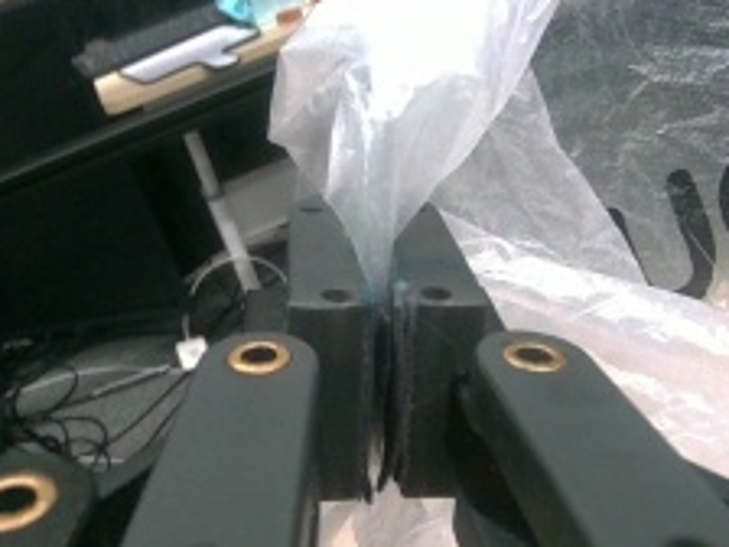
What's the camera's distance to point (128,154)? 87.9 cm
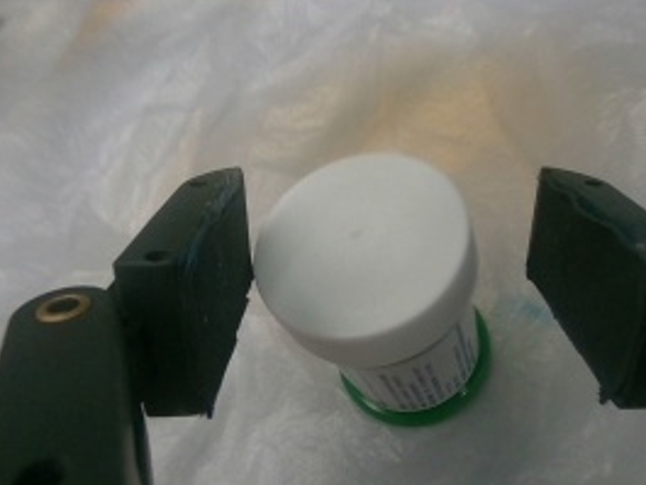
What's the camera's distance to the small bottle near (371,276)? 8.2 cm
